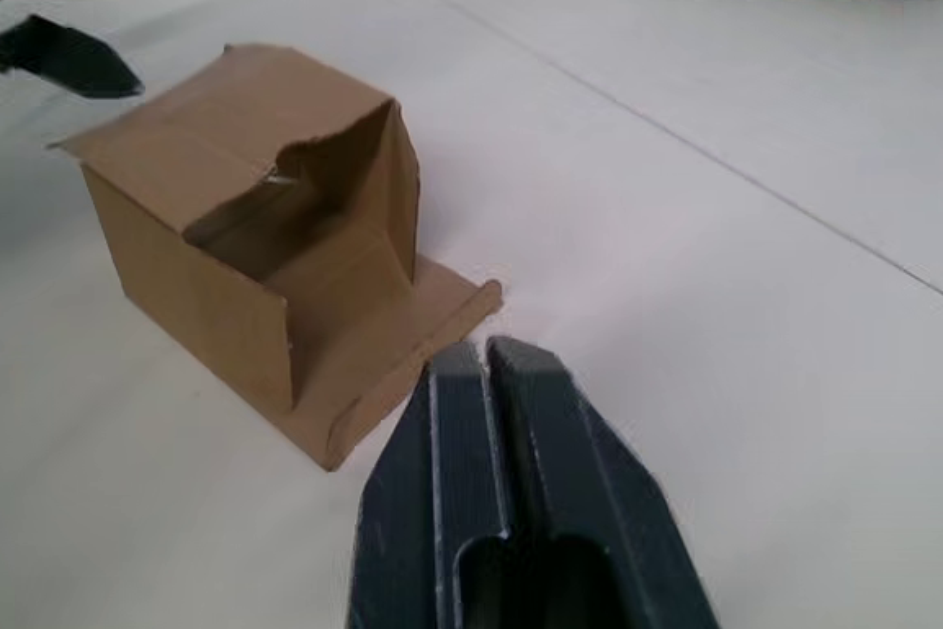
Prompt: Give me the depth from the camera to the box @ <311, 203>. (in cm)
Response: About 30.5 centimetres.

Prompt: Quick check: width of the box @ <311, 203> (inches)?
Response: That'd be about 4.6 inches.

